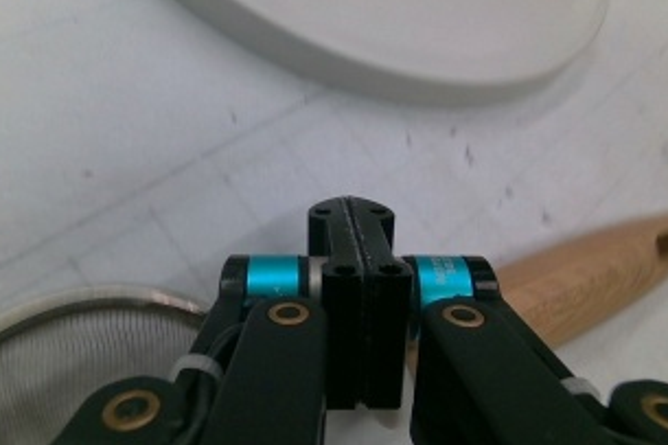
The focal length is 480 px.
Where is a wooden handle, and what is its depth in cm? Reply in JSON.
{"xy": [574, 281], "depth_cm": 11.4}
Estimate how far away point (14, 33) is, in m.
0.114
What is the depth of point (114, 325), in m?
0.097
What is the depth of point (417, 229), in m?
0.129
